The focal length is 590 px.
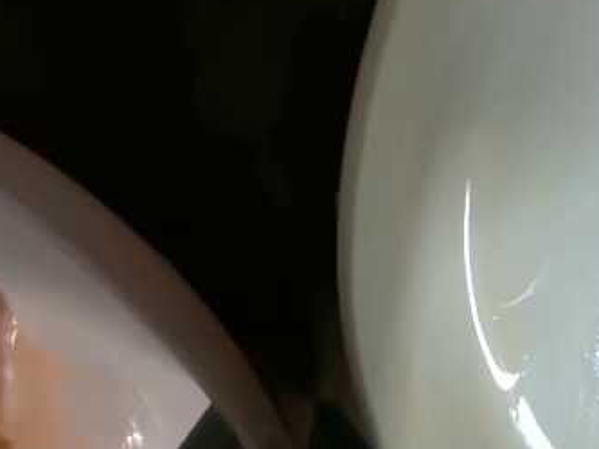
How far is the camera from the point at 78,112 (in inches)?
3.80

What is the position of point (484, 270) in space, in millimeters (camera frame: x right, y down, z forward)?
(29, 7, 94)

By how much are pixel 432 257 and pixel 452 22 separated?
0.036 metres

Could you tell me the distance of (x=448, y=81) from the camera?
3.26 inches

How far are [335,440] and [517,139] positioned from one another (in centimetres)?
4.9

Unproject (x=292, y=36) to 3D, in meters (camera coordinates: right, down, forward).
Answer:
(-0.001, -0.025, 0.078)

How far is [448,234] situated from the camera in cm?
9.3

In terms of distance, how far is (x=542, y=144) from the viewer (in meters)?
0.083

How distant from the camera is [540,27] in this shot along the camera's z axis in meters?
0.077

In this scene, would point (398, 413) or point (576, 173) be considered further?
point (398, 413)

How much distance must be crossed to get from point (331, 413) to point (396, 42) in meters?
0.054

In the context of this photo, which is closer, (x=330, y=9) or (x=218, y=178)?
(x=330, y=9)

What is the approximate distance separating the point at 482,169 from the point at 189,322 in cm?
5.7

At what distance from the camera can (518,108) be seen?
82 millimetres

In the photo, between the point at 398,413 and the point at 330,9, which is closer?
the point at 330,9

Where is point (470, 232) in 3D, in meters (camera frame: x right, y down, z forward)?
(0.026, 0.001, 0.092)

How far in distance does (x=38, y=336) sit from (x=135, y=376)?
0.022 meters

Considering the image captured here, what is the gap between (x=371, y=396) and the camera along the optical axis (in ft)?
0.352

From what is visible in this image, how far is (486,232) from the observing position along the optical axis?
92 millimetres

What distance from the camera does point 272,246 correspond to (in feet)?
0.326
